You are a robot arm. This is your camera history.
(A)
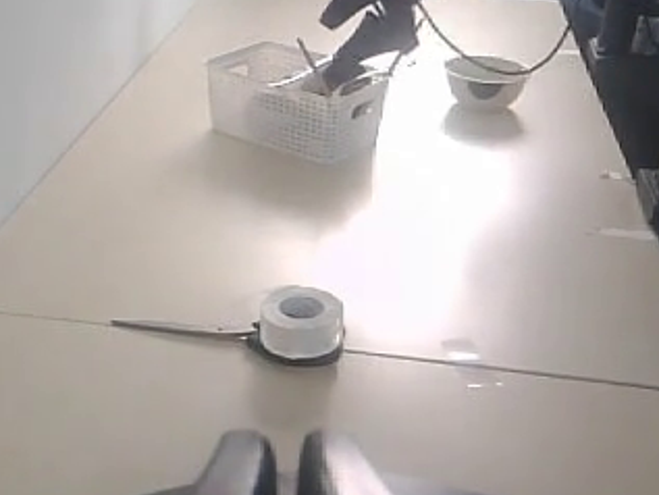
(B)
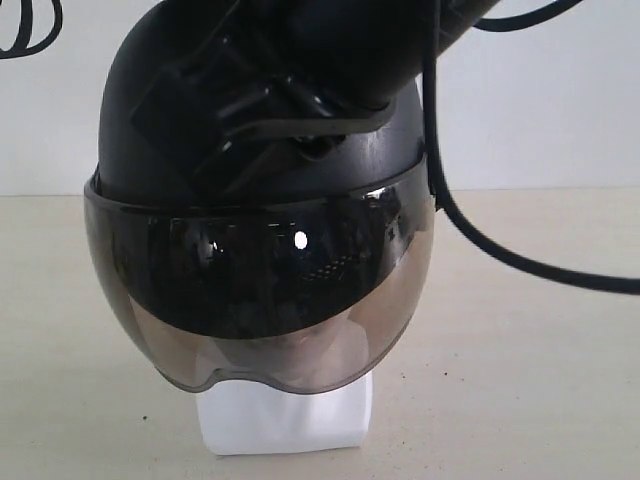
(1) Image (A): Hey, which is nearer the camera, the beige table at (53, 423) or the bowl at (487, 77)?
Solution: the beige table
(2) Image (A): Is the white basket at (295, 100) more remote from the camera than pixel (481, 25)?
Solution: no
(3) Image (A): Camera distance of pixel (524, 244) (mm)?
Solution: 937 millimetres
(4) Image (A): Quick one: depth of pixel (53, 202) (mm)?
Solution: 915 millimetres
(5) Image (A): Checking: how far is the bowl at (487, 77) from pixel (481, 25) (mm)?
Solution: 349 millimetres
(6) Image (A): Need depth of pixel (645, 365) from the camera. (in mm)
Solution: 773 millimetres
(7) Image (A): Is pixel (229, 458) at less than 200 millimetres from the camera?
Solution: yes
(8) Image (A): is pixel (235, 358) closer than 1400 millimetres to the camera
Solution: yes
